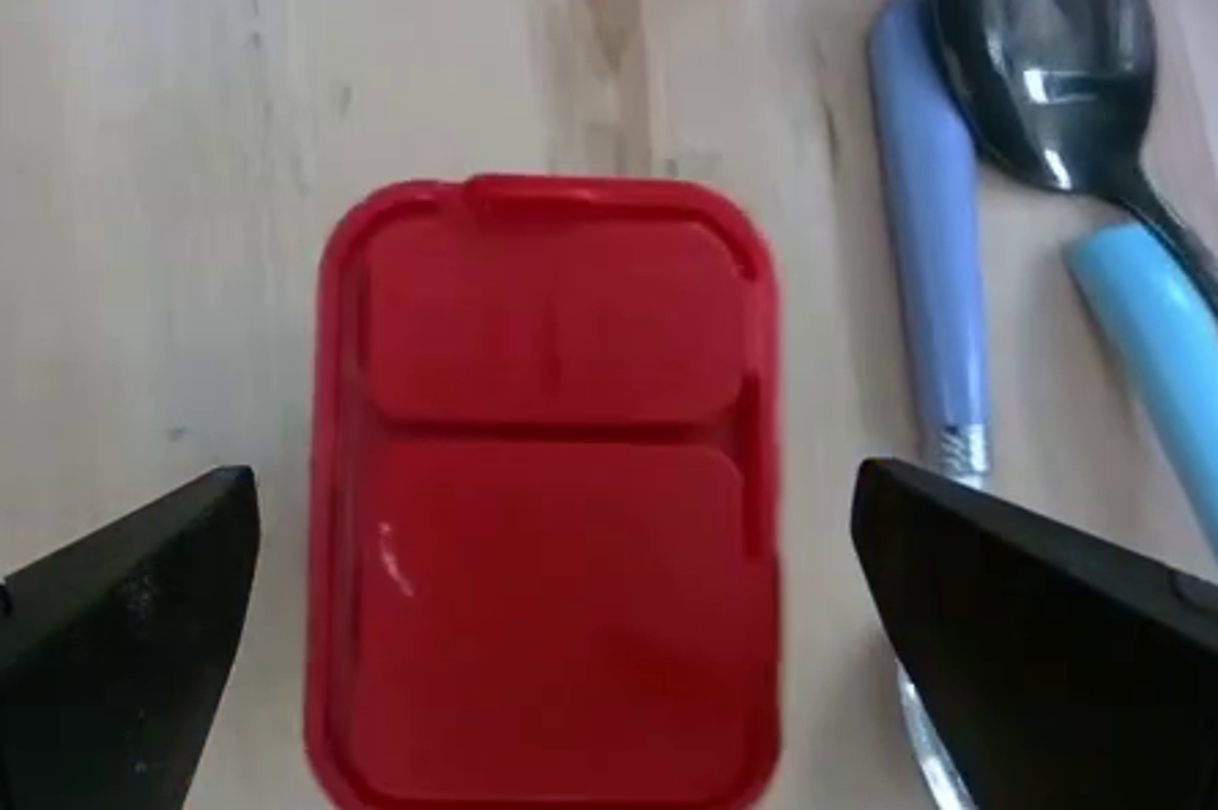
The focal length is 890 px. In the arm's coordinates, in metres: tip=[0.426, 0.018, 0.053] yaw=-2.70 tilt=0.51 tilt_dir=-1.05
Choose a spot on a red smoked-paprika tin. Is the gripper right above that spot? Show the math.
Red smoked-paprika tin: at (548, 504)
Going straight down, the gripper lands at: (581, 509)
Error right in the picture ≈ -0.005 m
Error up in the picture ≈ 0.001 m
Picture right, in the arm's axes = (cos(yaw), sin(yaw)) = (cos(-2.70), sin(-2.70)) = (-0.904, -0.427)
Picture up, in the arm's axes = (-sin(yaw), cos(yaw)) = (0.427, -0.904)
Move = error right · picture right + error up · picture up = -0.005 · (-0.904, -0.427) + 0.001 · (0.427, -0.904) = (0.005, 0.001) m
Goal = tip + move = (0.426, 0.018) + (0.005, 0.001) = (0.431, 0.019) m
Distance to move = √(0.005² + 0.001²) = 0.005 m
Lined up (within 0.02 m)? 0.005 < 0.02, so yes
